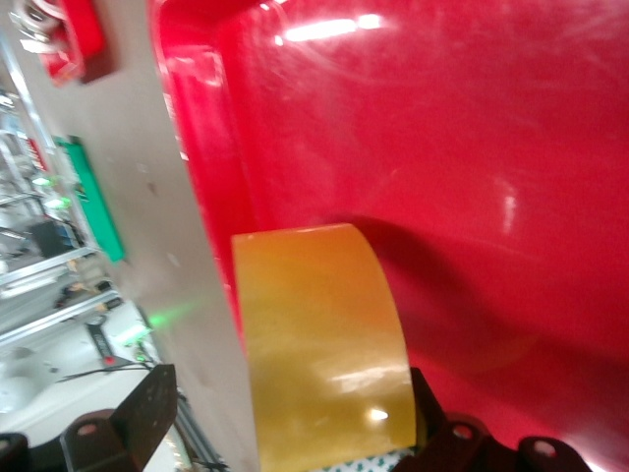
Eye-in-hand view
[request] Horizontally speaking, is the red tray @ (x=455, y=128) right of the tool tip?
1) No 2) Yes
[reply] 2
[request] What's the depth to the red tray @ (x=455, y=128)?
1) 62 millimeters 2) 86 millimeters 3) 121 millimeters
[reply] 3
